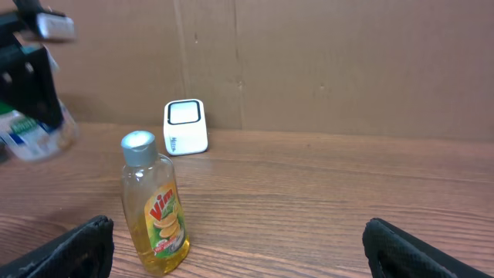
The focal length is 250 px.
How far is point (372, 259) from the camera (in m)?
0.089
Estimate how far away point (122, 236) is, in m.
0.342
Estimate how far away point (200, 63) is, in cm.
61.3
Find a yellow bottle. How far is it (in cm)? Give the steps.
Position in the image: (153, 211)
Opposite edges: (123, 208), (177, 197)
Span in the image = √((177 - 123)² + (208 - 197)²) = 55 px
Physical span ≈ 5.4 cm
Depth = focal length · physical span / span in the image = 250 · 5.4 / 55 = 24.5 cm
